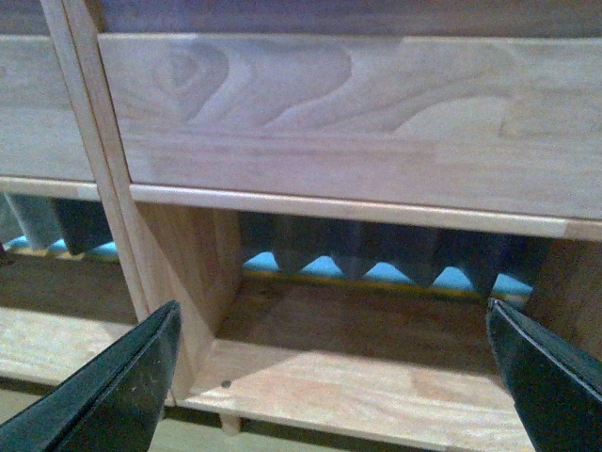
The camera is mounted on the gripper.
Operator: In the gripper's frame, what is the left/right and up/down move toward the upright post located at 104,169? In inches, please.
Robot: 8.0 inches left, then 2.4 inches down.
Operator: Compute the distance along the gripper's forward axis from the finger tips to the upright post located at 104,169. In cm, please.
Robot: 27.3 centimeters.
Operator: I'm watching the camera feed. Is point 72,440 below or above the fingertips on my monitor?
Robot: Below.
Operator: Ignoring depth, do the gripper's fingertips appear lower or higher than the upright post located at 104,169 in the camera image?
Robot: Lower.
